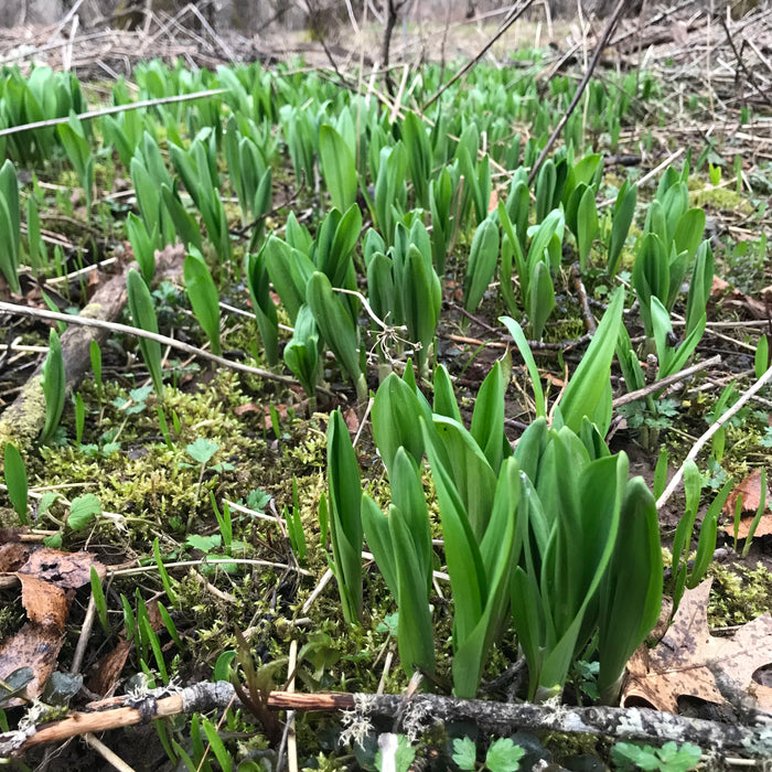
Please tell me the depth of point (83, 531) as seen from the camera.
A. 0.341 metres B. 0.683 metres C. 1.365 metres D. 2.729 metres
B.
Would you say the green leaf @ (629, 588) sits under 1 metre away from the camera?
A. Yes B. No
A.
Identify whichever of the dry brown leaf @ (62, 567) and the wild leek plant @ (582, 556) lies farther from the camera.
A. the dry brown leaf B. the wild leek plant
A.
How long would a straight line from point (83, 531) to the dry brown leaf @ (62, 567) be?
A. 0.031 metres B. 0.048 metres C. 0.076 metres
B.
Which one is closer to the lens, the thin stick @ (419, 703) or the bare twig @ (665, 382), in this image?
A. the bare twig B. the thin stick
B.
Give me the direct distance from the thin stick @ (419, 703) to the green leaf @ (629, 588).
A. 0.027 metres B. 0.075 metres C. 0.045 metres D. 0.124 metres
D.
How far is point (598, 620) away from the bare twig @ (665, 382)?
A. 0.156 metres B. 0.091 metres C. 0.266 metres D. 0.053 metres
C.
